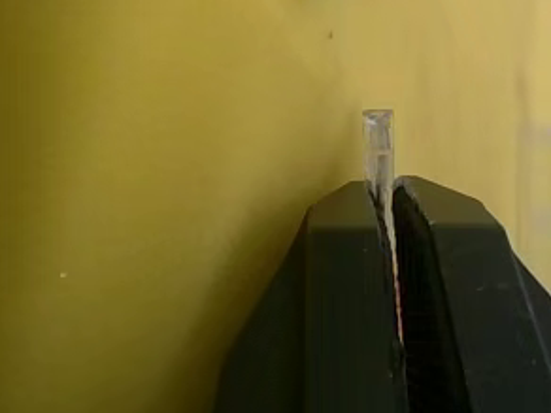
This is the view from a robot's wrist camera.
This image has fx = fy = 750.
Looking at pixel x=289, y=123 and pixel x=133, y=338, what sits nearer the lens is pixel x=133, y=338.
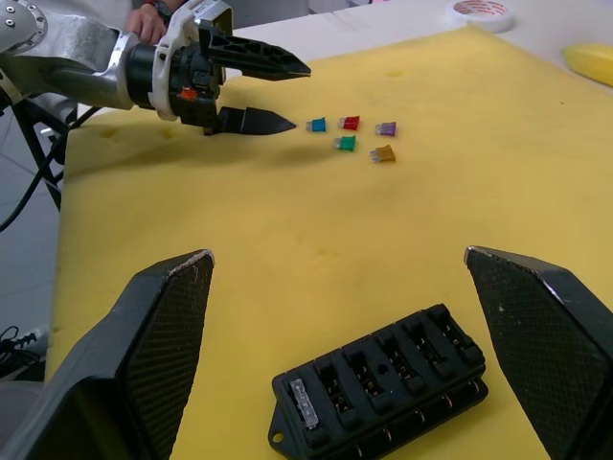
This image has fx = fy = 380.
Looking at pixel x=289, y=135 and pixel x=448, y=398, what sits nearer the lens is pixel x=448, y=398.
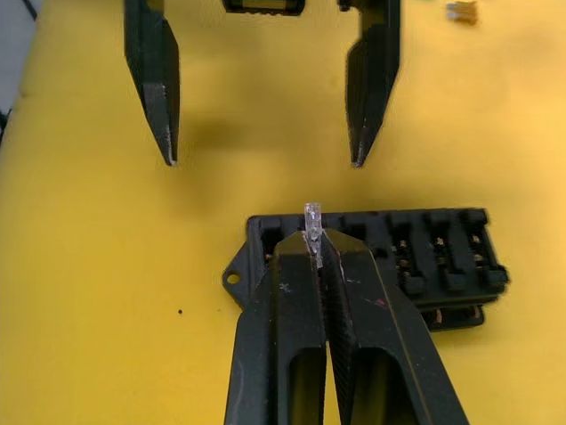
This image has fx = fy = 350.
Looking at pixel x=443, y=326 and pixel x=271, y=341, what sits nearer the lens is pixel x=271, y=341.
